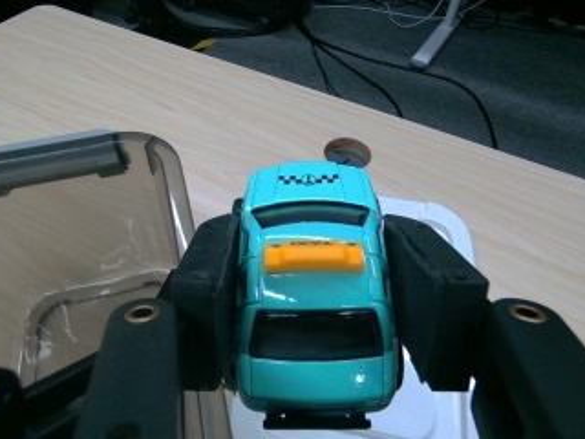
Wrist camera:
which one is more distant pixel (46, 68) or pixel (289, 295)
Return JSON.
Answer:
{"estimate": "pixel (46, 68)"}
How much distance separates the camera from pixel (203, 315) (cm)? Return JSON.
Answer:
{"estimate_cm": 7.0}
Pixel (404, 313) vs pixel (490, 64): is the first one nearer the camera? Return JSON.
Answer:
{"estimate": true}
